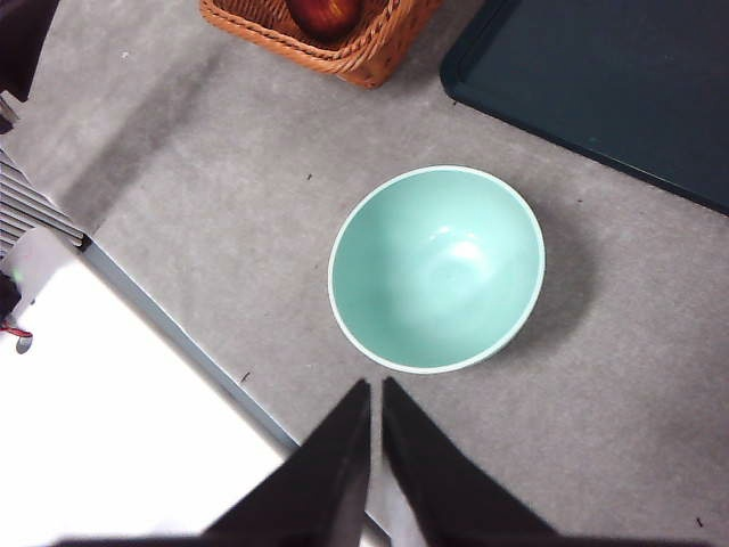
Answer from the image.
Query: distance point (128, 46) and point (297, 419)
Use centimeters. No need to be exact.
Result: 45 centimeters.
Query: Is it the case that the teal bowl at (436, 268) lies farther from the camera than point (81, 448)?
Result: Nope.
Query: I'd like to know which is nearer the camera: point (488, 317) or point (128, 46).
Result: Point (488, 317).
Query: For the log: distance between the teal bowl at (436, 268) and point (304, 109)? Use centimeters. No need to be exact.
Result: 19 centimeters.
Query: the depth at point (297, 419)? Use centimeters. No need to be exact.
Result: 33 centimeters.
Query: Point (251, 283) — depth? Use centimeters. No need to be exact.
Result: 38 centimeters.
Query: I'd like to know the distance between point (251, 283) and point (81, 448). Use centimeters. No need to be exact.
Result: 18 centimeters.
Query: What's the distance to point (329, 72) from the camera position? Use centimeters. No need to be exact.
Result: 35 centimeters.
